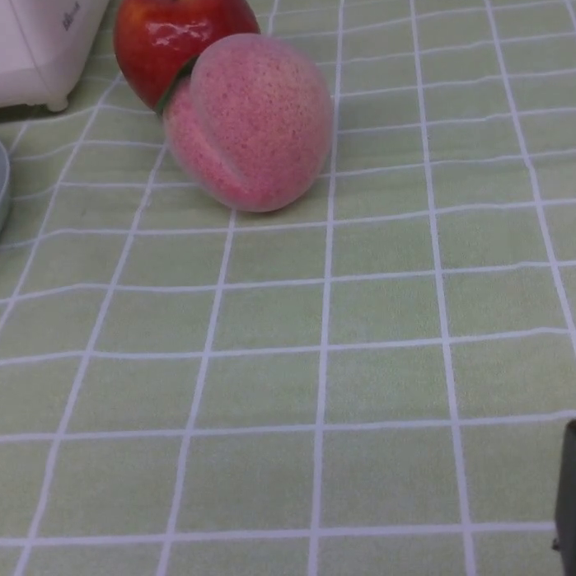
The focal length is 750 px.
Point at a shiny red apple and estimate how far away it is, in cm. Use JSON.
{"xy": [175, 14], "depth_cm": 39.0}
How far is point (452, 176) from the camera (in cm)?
37.0
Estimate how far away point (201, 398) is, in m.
0.29
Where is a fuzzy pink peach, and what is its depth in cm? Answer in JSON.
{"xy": [248, 117], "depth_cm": 32.6}
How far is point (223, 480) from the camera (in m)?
0.27
